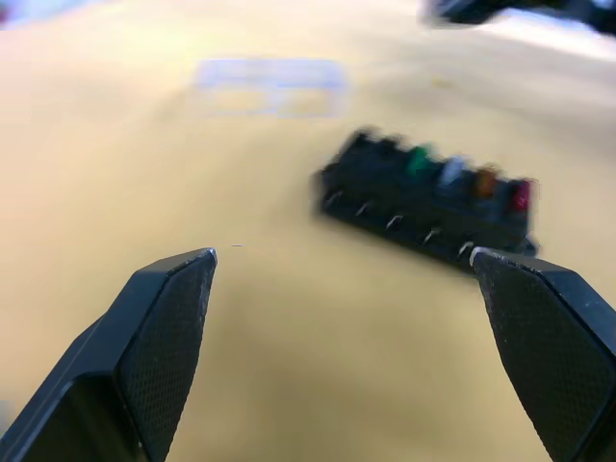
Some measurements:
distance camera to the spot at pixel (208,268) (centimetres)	9.6
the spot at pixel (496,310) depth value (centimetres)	9.0
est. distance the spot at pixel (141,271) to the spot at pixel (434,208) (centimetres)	12.9
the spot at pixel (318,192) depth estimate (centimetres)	20.7
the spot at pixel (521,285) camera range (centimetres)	7.9
